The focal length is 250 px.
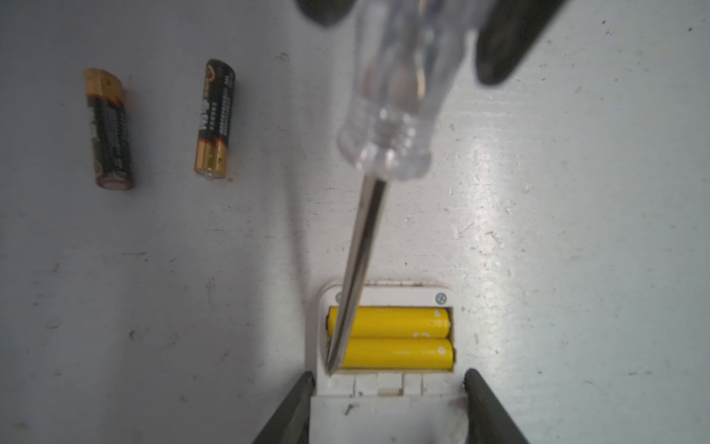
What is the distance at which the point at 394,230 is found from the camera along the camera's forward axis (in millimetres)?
103

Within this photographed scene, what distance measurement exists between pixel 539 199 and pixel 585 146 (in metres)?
0.03

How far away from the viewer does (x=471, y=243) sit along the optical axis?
105mm

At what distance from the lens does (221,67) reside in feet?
0.32

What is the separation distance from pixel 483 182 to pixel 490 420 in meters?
0.08

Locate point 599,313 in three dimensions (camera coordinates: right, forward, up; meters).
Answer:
(0.092, 0.105, -0.027)

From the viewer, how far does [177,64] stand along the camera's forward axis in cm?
10.5

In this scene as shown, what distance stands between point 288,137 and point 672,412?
0.19m

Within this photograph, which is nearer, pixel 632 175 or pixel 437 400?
pixel 437 400

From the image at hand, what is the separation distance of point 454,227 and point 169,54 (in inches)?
5.44

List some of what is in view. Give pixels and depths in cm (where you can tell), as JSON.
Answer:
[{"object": "remote control", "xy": [387, 415], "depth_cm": 8.1}, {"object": "screwdriver", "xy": [361, 250]}]

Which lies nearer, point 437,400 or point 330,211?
point 437,400

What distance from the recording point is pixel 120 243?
0.318 feet

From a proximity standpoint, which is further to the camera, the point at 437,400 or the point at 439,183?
the point at 439,183

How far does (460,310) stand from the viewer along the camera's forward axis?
3.61 inches

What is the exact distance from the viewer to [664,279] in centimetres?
10.9

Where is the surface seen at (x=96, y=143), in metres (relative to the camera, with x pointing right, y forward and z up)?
(-0.107, 0.093, 0.035)

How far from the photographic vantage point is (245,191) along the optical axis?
0.10 m
